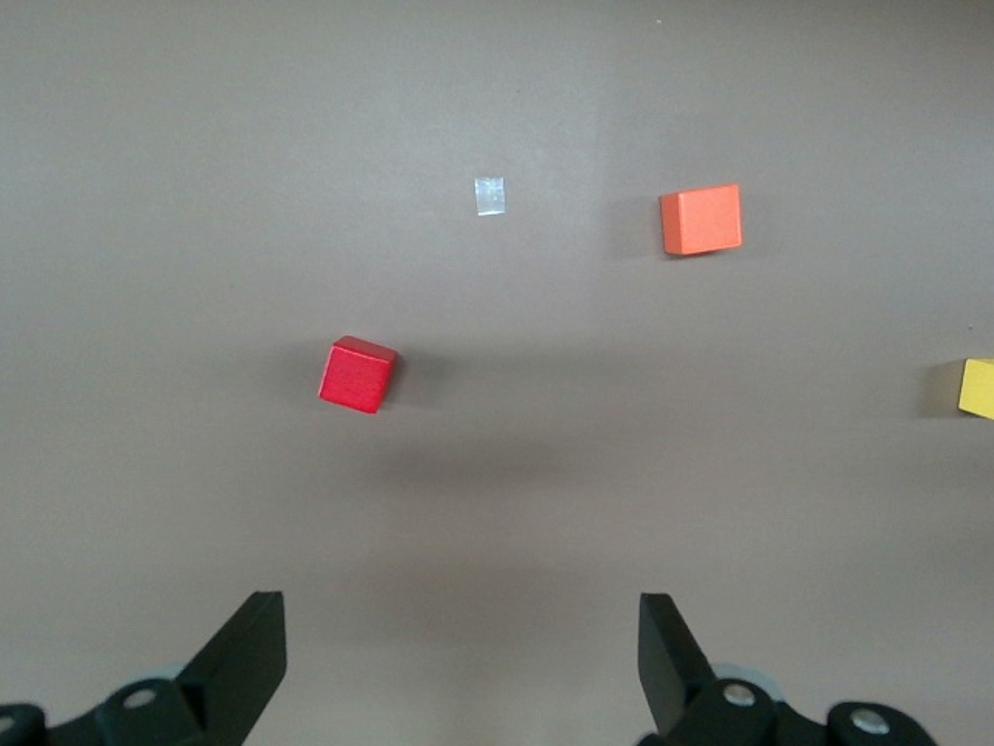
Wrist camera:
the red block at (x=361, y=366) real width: 5 cm.
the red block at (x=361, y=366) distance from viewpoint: 50 cm.
